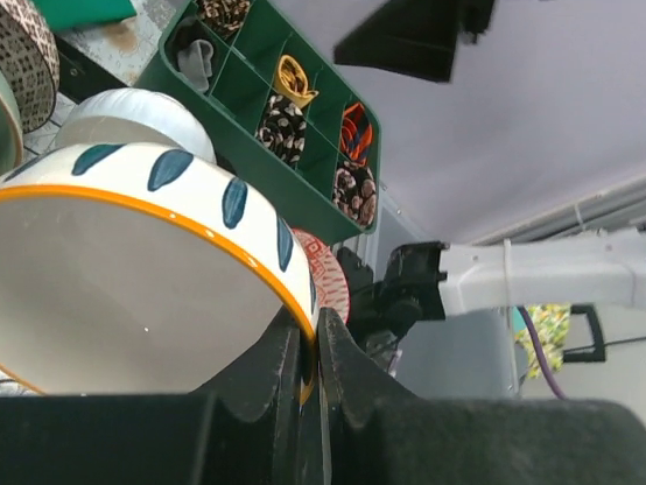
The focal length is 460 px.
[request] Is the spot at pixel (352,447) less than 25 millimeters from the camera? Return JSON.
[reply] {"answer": false}
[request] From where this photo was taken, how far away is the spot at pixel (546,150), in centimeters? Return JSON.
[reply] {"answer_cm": 69.8}
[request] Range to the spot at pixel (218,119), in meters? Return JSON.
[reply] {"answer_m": 0.431}
